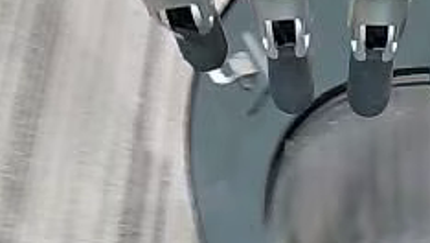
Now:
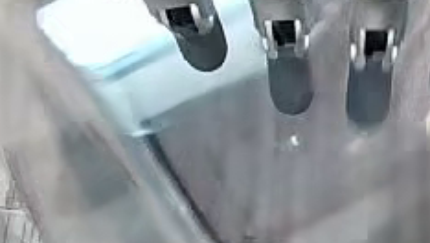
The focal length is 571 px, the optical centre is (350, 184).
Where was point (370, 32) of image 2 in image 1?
on the gripper
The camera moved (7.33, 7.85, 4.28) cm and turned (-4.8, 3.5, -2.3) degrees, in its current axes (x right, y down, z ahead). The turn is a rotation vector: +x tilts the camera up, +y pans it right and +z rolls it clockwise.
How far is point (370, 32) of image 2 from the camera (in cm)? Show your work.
Match in image 1: it moves with the camera, so can't triangulate
Depth by eye ≈ 13.5 cm
